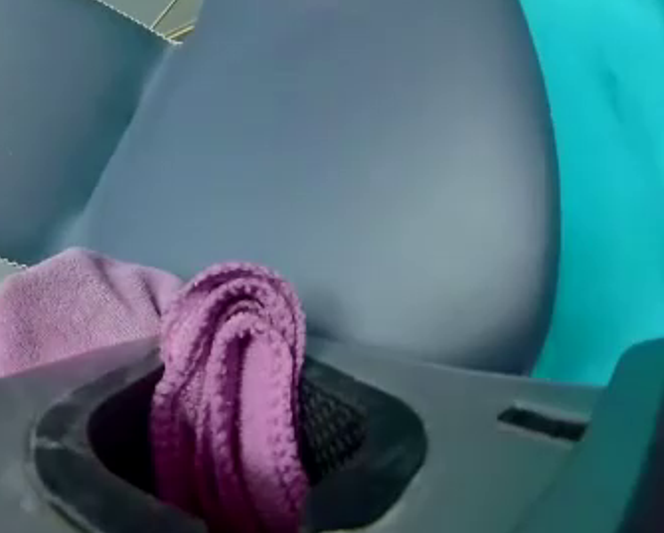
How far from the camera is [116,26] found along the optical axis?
24.2cm

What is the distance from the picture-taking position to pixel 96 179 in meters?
0.27

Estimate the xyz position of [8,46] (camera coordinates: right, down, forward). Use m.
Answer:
(-0.359, -0.243, 0.146)

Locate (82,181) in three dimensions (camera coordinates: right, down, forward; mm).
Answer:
(-282, -86, 255)

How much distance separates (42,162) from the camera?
216 mm

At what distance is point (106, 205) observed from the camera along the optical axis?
0.25 metres

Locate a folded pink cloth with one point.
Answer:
(221, 392)

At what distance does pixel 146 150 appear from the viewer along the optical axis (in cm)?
24.3

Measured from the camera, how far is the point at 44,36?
0.18 meters

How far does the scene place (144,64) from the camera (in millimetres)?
281

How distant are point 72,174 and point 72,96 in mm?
102

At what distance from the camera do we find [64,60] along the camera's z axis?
0.20 m
